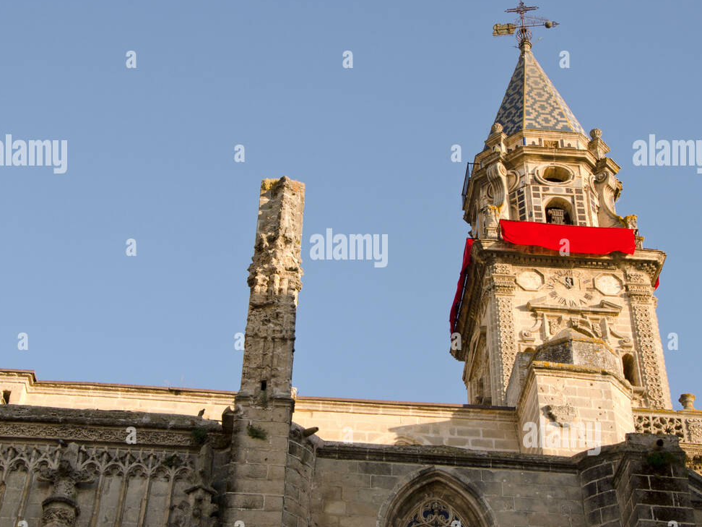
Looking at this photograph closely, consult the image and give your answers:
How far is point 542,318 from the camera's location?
1157 inches

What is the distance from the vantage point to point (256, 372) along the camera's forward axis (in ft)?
42.0

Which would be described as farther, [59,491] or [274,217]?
[274,217]

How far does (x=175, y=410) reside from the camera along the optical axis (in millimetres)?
22551

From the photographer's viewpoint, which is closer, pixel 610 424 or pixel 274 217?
pixel 274 217

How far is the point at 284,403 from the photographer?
12511 millimetres

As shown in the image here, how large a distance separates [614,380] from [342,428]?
18.8 feet

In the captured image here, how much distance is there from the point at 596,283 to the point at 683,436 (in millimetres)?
6437

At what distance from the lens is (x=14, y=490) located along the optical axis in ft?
40.2

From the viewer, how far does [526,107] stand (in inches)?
1490

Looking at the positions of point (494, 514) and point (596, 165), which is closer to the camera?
point (494, 514)

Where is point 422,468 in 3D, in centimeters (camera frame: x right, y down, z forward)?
(89, 256, 1339)

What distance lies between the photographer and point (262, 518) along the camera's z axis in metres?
11.6

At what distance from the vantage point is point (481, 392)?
30.9 meters

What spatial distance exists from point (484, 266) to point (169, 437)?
63.0 feet

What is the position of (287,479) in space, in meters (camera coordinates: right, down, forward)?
(-0.73, 2.50, 12.34)

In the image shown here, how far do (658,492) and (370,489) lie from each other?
3.41 metres

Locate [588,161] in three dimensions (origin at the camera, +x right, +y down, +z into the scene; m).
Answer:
(7.74, -3.32, 35.02)

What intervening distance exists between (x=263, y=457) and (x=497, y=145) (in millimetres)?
25157

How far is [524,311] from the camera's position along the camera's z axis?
1167 inches

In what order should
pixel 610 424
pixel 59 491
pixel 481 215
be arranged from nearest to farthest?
pixel 59 491 → pixel 610 424 → pixel 481 215

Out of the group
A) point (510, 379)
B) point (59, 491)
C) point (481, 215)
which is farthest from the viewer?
point (481, 215)

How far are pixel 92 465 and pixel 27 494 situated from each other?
2.62ft
